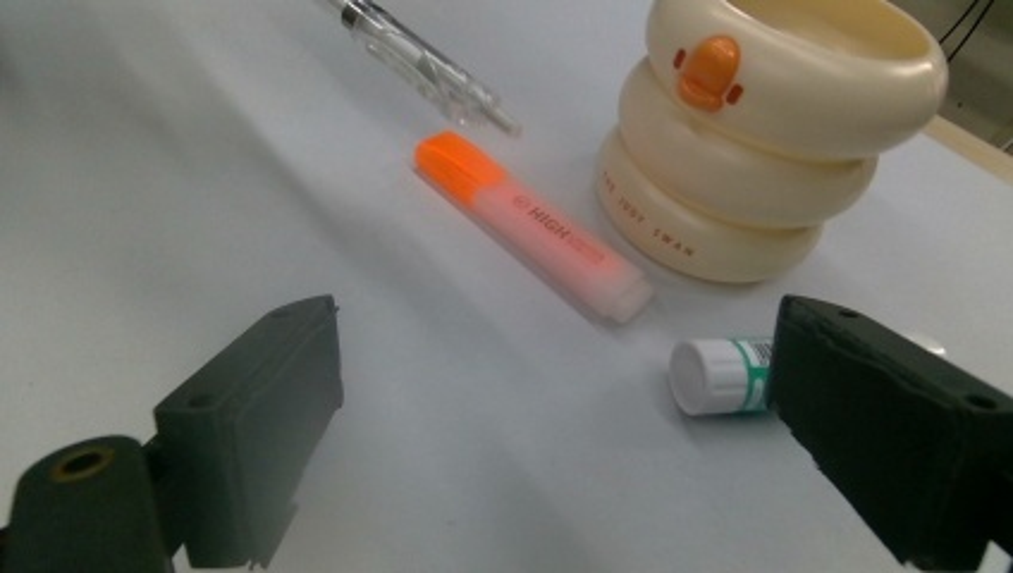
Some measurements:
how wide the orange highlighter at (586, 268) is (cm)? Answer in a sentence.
The orange highlighter at (586, 268) has a width of 2.3cm.

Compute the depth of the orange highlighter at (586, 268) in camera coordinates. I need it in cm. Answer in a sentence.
From the lens, the orange highlighter at (586, 268) is about 19.7cm away.

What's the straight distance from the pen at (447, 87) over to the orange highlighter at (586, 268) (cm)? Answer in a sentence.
As the crow flies, the pen at (447, 87) to the orange highlighter at (586, 268) is 8.3cm.

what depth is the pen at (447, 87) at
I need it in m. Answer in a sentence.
The z-distance from the camera to the pen at (447, 87) is 0.155m.

